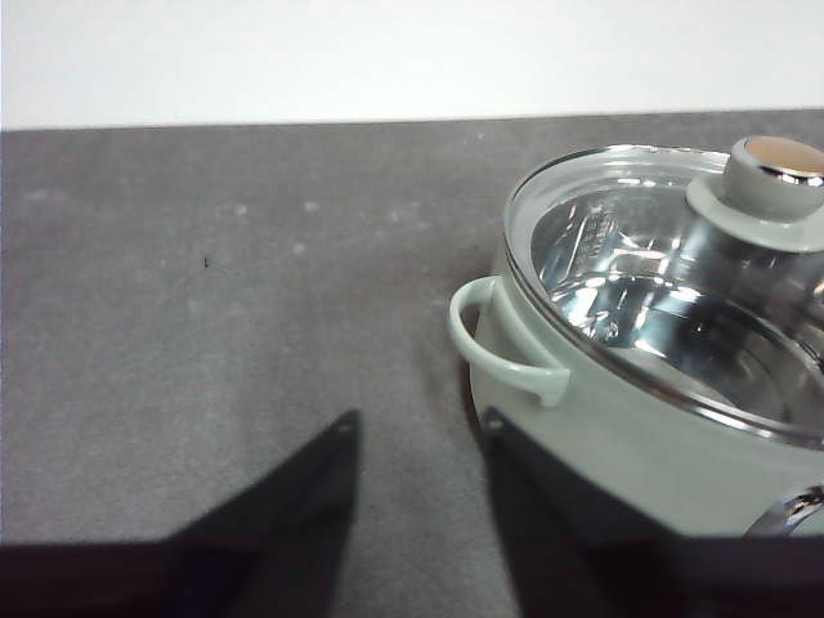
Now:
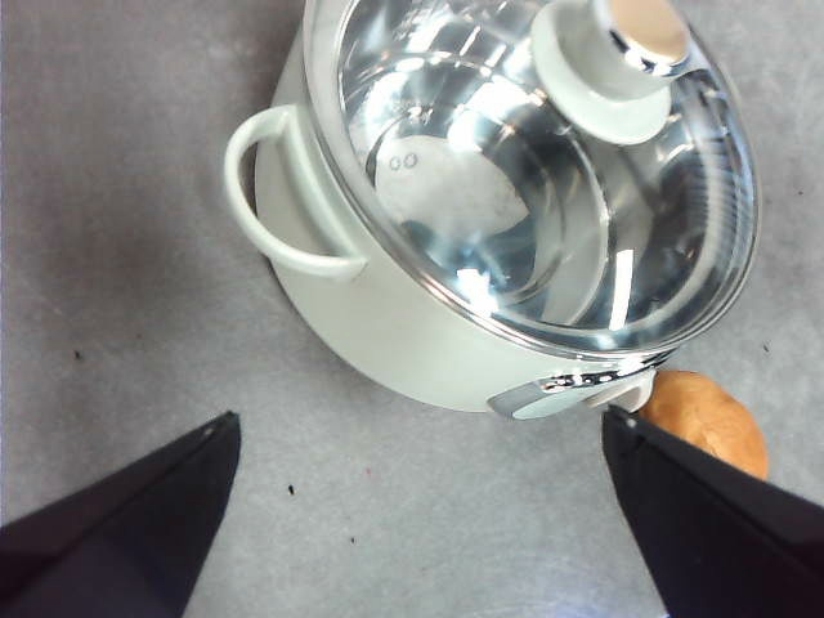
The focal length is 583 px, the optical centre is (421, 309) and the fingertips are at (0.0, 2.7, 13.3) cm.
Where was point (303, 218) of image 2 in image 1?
[509, 357]
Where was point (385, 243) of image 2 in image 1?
[589, 350]
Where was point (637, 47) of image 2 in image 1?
[789, 170]
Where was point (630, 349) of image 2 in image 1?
out of view
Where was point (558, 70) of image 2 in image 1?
[726, 215]
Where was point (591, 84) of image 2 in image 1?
[759, 215]
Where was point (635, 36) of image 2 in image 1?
[784, 165]
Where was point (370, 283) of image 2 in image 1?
[577, 400]
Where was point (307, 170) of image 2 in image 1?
[512, 314]
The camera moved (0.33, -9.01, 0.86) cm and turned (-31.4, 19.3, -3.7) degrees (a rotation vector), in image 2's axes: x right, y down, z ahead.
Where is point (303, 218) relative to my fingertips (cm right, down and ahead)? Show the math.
Match in image 1: (509, 357)
Lens distortion: small
With the camera's turn undone = (509, 357) rotated by (31.4, -19.3, 3.7) degrees = (312, 11)
Parallax in y = 11 - 218 = -207 px
Pixels from centre = 11 - 309 = -298 px
Depth = (focal length * move down - pixels from centre * move ahead) / parallax = (583 * (-9.01) - (-298) * 0.86) / (-207) = (-5252.83 - (-256.28)) / (-207) = -4996.55 / (-207) = 24.1 cm
Right of the camera = (x - centre x) * depth / focal length = (303 - 421) * 24.1 / 583 = -4.9 cm
Down from the camera = (y - centre y) * depth / focal length = (218 - 309) * 24.1 / 583 = -3.8 cm
Offset = (right, down, depth) - fingertips = (-4.9, -3.8, 24.1) - (0.0, 2.7, 13.3) = (-4.9, -6.5, 10.8) cm
Is that point where the fingertips would close? no
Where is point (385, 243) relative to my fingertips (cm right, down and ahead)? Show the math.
Match in image 1: (589, 350)
Lens distortion: small
With the camera's turn undone = (589, 350) rotated by (31.4, -19.3, 3.7) degrees = (399, 15)
Parallax in y = 15 - 243 = -228 px
Pixels from centre = 15 - 309 = -294 px
Depth = (focal length * move down - pixels from centre * move ahead) / parallax = (583 * (-9.01) - (-294) * 0.86) / (-228) = (-5252.83 - (-252.84)) / (-228) = -4999.99 / (-228) = 21.9 cm
Right of the camera = (x - centre x) * depth / focal length = (385 - 421) * 21.9 / 583 = -1.4 cm
Down from the camera = (y - centre y) * depth / focal length = (243 - 309) * 21.9 / 583 = -2.5 cm
Offset = (right, down, depth) - fingertips = (-1.4, -2.5, 21.9) - (0.0, 2.7, 13.3) = (-1.4, -5.2, 8.6) cm
Is that point where the fingertips would close? no
